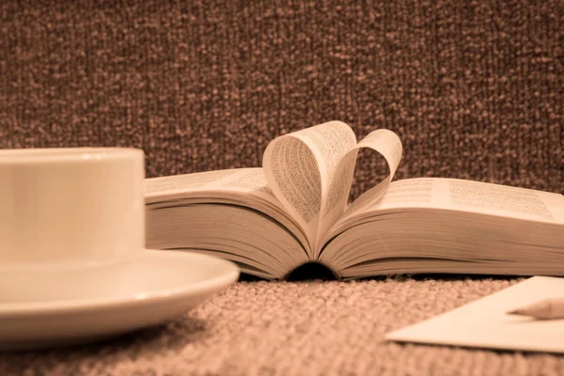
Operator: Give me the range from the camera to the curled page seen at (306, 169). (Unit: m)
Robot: 0.779
